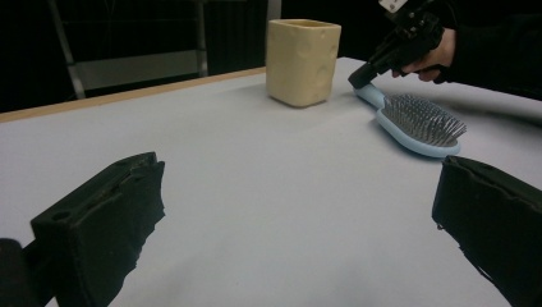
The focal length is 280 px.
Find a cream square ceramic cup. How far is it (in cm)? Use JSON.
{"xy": [302, 39], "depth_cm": 35.8}
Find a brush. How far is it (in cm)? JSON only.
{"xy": [418, 123], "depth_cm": 31.5}
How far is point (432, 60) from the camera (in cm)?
40.3
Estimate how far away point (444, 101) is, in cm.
47.1
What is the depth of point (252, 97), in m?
0.44
